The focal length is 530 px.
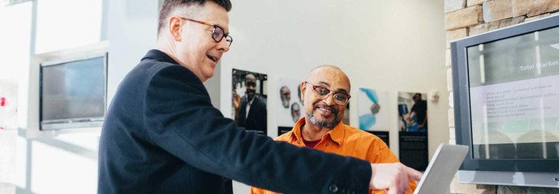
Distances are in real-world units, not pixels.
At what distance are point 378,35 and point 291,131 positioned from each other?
3419 millimetres

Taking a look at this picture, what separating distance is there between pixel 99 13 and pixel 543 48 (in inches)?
137

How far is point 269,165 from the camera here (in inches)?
45.9

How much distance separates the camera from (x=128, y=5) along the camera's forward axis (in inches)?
168

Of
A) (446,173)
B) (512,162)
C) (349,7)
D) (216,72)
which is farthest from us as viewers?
(349,7)

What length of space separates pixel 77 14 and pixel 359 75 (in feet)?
9.41

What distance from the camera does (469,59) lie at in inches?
109

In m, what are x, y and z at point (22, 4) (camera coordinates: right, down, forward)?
(-2.59, -0.94, 5.34)

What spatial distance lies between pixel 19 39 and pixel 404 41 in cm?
422

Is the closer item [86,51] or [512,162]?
[512,162]

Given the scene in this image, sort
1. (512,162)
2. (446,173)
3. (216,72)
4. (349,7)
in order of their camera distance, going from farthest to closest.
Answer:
(349,7) → (216,72) → (512,162) → (446,173)

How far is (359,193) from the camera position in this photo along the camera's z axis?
1192 millimetres

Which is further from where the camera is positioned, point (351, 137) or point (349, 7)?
point (349, 7)

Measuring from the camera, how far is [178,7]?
5.19 feet

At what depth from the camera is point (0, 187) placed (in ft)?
19.6

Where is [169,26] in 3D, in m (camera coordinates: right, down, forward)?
(-0.33, -0.21, 1.58)

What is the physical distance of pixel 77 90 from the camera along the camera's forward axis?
15.7 ft

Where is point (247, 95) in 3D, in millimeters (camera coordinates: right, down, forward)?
(-274, -11, 4523)

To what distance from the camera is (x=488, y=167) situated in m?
2.64

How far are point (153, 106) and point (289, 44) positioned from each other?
379cm

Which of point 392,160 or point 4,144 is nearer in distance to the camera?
point 392,160

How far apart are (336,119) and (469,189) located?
807 mm

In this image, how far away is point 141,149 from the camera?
131 centimetres
